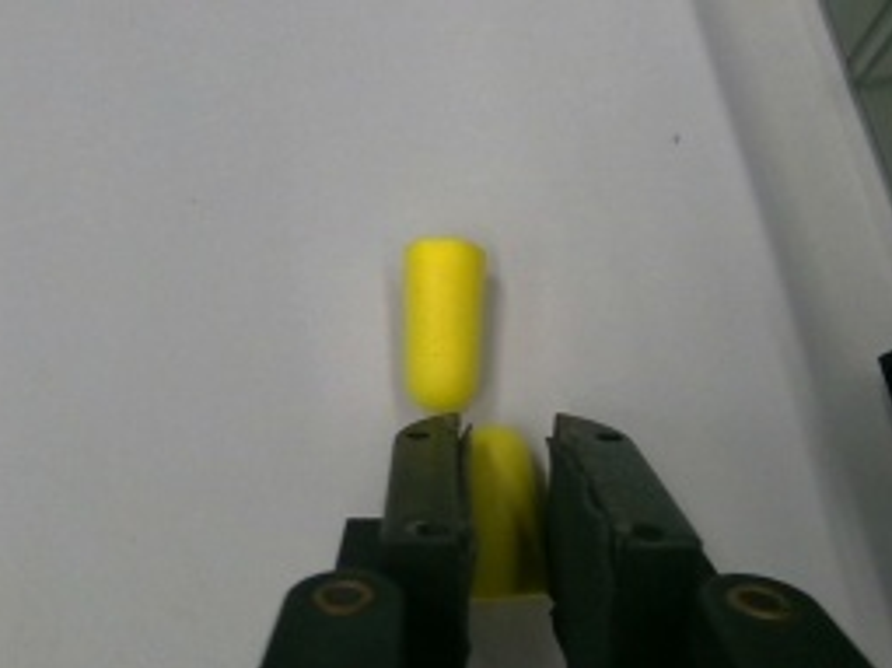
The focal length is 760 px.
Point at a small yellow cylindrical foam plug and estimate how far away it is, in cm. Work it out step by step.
Position in the image: (442, 260)
Opposite edges: (407, 325), (480, 325)
Apparent size = 480 - 407 = 73 px
Real size ≈ 1.1 cm
Distance = focal length × real size / apparent size = 760 × 1.1 / 73 = 11.5 cm
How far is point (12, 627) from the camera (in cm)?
11.5
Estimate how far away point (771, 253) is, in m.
0.118
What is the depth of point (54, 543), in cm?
11.7
